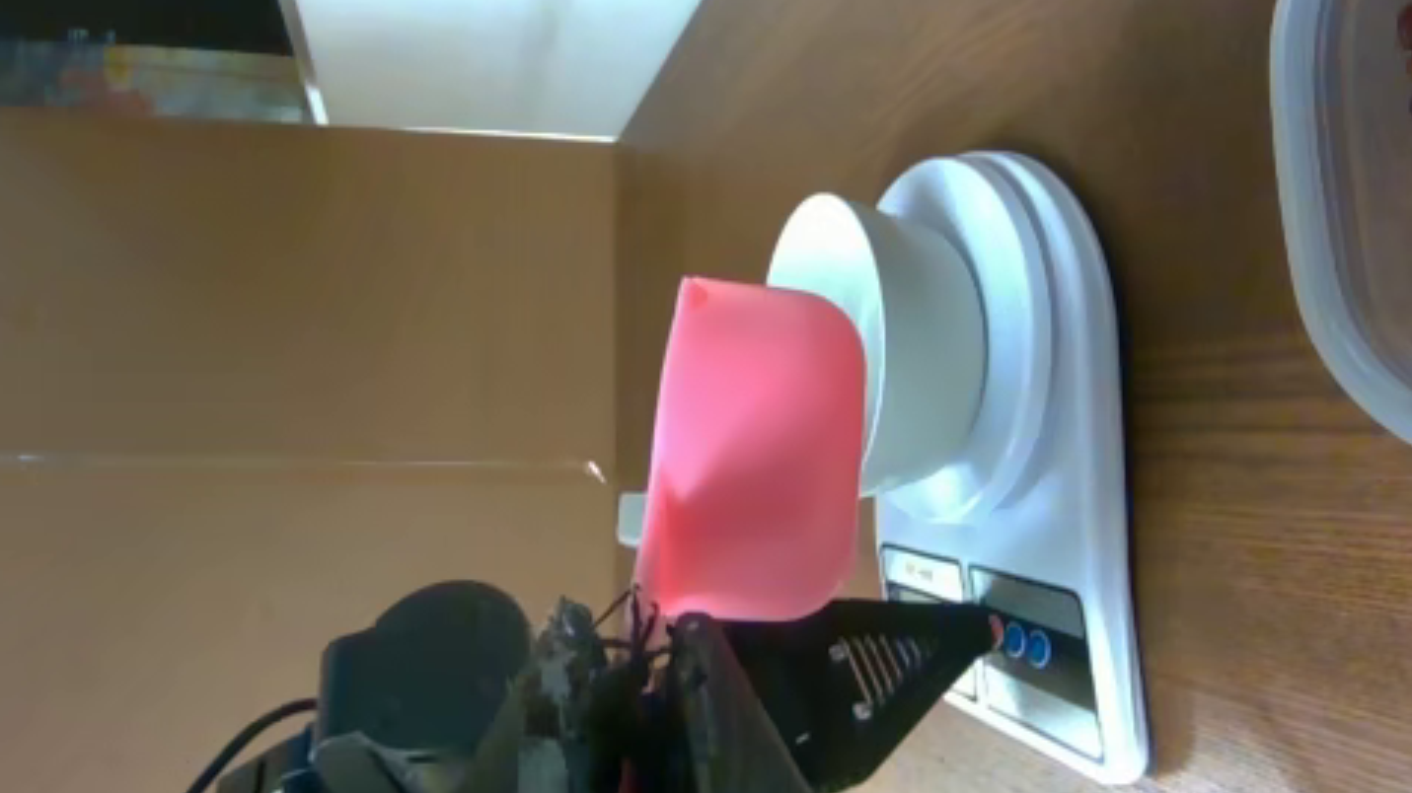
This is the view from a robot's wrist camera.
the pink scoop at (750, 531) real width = 2.3 centimetres.
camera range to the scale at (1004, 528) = 35.0 centimetres.
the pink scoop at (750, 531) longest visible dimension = 3.8 centimetres.
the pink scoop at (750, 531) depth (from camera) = 10.4 centimetres.
